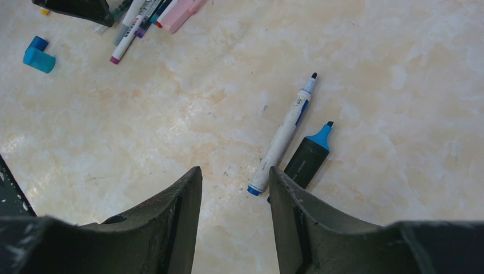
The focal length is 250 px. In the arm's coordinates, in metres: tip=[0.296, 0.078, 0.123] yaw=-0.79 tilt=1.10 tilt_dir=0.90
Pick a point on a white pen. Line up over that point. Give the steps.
White pen: at (257, 185)
Where the gripper would land: (260, 180)
Error right in the picture ≈ -0.004 m
Error up in the picture ≈ -0.005 m
Picture right, in the arm's axes = (cos(yaw), sin(yaw)) = (cos(-0.79), sin(-0.79)) = (0.704, -0.710)
Picture up, in the arm's axes = (-sin(yaw), cos(yaw)) = (0.710, 0.704)
Move = error right * picture right + error up * picture up = -0.004 * (0.704, -0.710) + (-0.005) * (0.710, 0.704) = (-0.006, -0.001) m
Goal = tip + move = (0.296, 0.078) + (-0.006, -0.001) = (0.290, 0.077) m
Distance to move = sqrt((-0.006)^2 + (-0.001)^2) = 0.006 m
Lined up before the move (within 0.02 m)? 0.006 < 0.02, so yes
